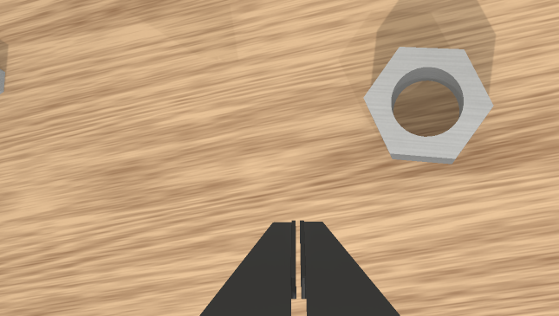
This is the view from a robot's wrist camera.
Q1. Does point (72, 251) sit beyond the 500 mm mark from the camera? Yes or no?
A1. No

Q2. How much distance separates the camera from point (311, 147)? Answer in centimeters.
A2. 22.3 cm

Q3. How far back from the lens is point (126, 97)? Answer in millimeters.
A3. 244 mm

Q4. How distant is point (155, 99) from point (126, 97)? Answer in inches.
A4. 0.5 in

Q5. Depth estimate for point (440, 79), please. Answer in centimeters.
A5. 20.7 cm

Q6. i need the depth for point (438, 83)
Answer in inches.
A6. 8.4 in

